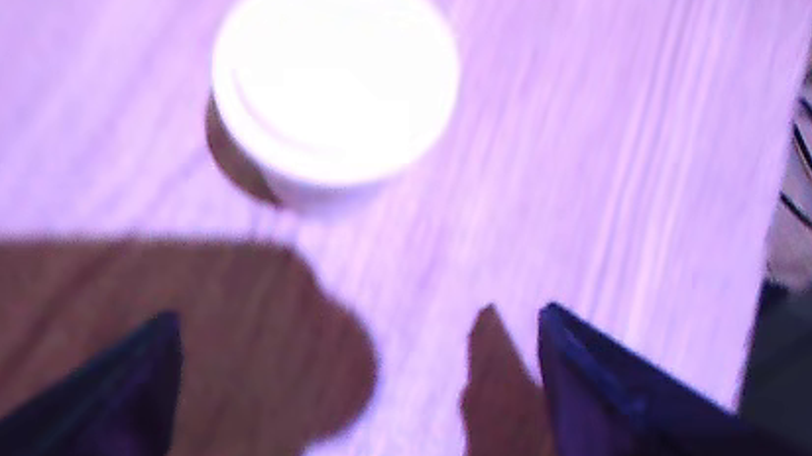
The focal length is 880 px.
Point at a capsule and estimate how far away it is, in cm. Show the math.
Position in the image: (335, 79)
Edge pixels: (236, 148), (431, 2)
Apparent span = √((431 - 236)² + (148 - 2)²) = 244 px
Actual span ≈ 3.8 cm
Distance from the camera = focal length × actual span / apparent span = 880 × 3.8 / 244 = 13.7 cm
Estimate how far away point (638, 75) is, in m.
0.179
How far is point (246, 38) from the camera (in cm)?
13.4
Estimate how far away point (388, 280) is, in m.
0.160
